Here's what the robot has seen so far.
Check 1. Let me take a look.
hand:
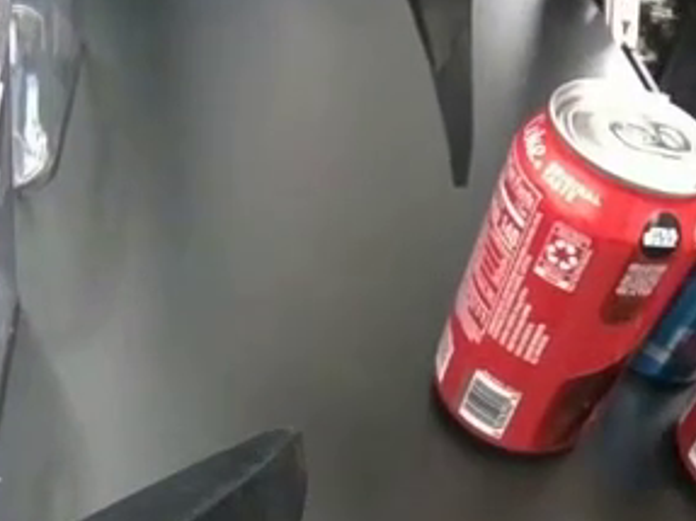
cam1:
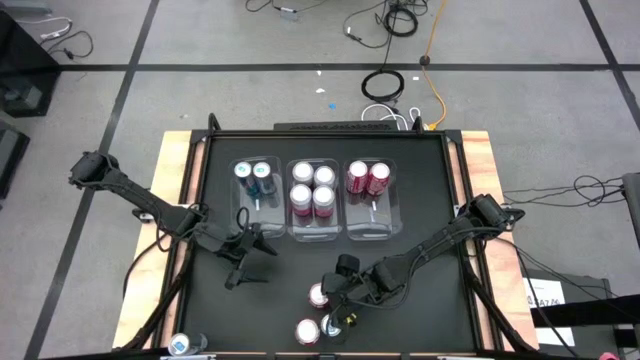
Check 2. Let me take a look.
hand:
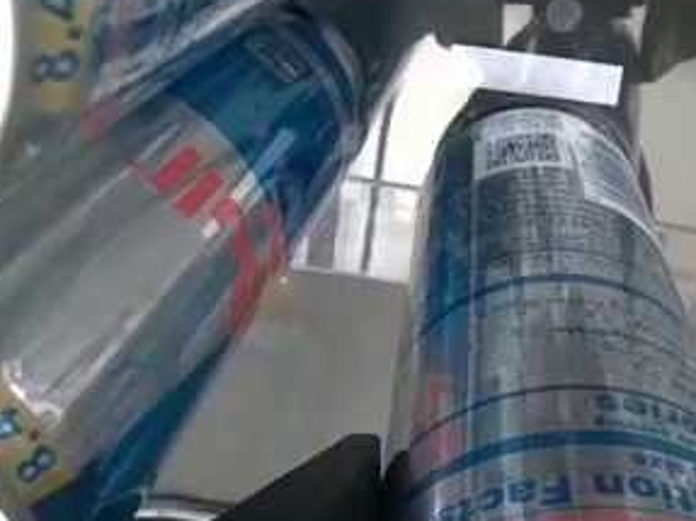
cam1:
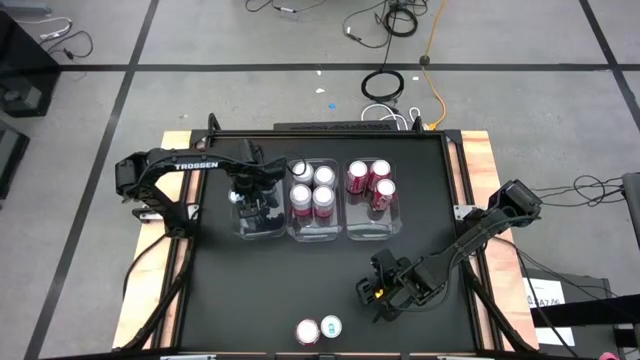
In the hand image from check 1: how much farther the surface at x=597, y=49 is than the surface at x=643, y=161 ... 13.0 in.
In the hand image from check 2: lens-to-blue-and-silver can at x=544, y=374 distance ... 3.5 in.
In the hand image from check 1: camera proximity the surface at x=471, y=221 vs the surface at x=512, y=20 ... The surface at x=471, y=221.
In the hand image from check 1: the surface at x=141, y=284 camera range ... 12.3 in.
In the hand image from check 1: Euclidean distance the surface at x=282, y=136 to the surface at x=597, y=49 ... 10.5 in.
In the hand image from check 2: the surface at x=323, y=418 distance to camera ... 9.6 in.
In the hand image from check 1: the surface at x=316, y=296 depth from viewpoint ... 12.8 in.
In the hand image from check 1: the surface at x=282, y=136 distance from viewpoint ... 15.7 in.
